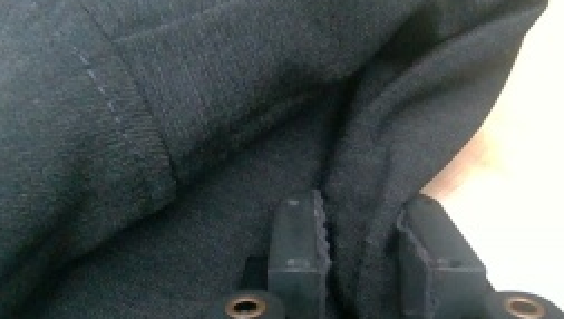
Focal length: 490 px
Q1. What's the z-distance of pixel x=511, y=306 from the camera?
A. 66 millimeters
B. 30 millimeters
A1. A. 66 millimeters

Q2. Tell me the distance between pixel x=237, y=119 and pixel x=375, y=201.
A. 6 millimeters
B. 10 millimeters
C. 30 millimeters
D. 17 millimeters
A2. C. 30 millimeters

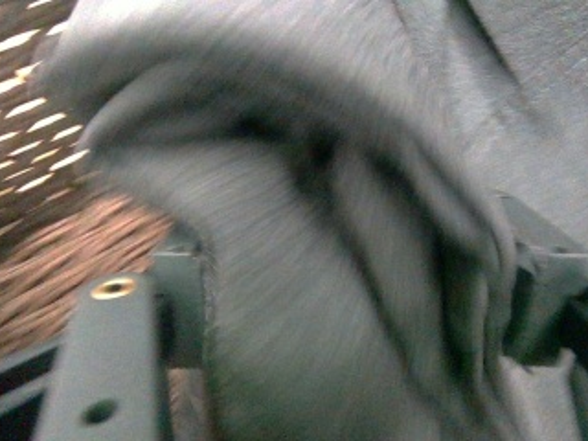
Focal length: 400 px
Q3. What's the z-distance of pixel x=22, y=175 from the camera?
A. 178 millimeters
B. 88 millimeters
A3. A. 178 millimeters

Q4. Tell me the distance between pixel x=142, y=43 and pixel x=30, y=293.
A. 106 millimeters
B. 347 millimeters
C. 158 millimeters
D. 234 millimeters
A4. C. 158 millimeters

